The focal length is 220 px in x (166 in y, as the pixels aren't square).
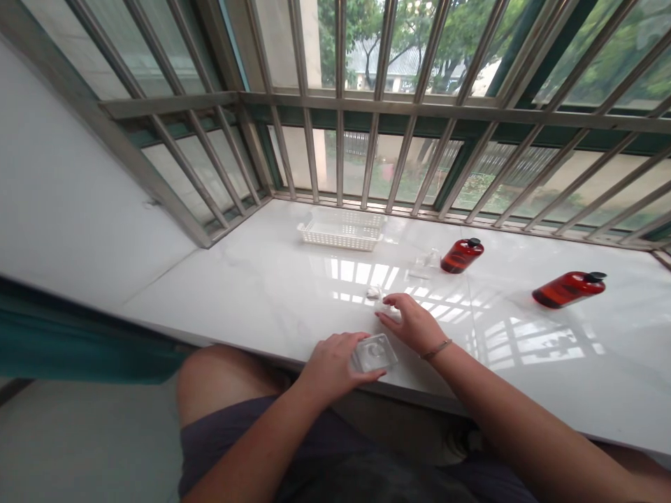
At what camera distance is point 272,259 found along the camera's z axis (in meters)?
1.101

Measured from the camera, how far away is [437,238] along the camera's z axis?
2.962 feet

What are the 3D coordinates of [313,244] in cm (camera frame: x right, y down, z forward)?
(-6.8, -2.8, 69.3)

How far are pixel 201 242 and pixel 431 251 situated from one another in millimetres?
658

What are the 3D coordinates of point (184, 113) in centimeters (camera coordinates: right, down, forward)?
(-35.0, -42.5, 52.3)

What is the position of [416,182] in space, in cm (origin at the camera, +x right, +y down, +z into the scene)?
(178.1, -201.1, 458.8)

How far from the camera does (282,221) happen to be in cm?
103.7

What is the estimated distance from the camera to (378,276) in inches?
50.02

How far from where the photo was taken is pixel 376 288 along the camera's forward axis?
53.1cm

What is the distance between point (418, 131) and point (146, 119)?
2.120 ft

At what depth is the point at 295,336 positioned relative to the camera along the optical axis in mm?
477

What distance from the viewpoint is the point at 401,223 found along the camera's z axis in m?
0.869

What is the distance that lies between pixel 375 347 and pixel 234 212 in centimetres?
74.5

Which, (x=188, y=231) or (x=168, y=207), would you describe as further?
(x=188, y=231)

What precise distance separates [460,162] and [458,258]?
1.353 feet

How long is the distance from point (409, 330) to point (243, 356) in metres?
0.420

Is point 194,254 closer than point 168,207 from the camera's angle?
No

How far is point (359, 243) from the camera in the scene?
2.121ft

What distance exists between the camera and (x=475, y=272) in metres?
0.881

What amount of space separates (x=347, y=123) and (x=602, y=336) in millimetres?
1416
